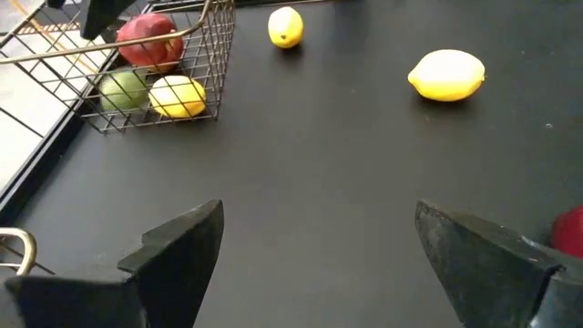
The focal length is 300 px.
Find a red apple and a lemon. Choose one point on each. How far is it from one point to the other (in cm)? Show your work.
Red apple: pixel (139, 28), depth ≈ 40.1 cm
Lemon: pixel (178, 96), depth ≈ 34.8 cm
Difference in the image plane ≈ 12.9 cm
Depth difference = 40.1 - 34.8 = 5.3 cm
Straight-line distance = sqrt(difference in the image plane^2 + depth difference^2) = sqrt(12.9^2 + 5.3^2) = 13.9 cm
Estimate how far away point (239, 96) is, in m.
0.393
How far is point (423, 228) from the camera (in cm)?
9.8
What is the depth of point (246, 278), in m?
0.247
